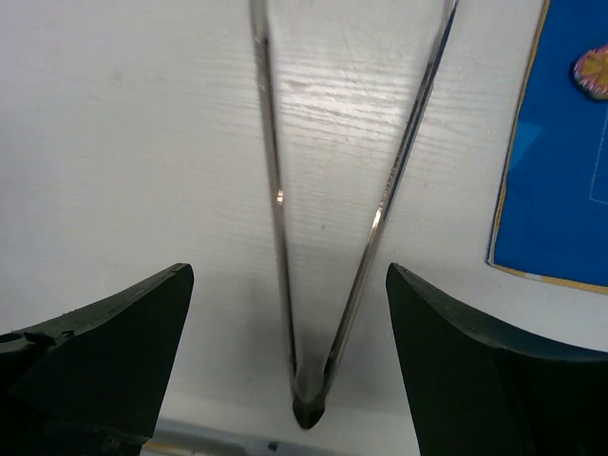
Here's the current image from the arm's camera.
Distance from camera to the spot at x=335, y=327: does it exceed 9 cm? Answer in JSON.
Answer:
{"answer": true}
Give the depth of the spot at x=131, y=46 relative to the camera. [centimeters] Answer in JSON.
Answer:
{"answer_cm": 20.2}
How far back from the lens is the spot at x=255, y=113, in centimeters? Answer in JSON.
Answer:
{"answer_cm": 20.1}
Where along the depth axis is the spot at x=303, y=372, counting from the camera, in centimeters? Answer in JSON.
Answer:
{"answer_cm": 21.7}
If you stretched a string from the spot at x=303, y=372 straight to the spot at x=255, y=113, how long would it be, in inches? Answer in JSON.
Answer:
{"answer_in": 5.9}
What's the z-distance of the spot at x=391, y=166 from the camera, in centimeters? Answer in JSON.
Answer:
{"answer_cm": 19.8}
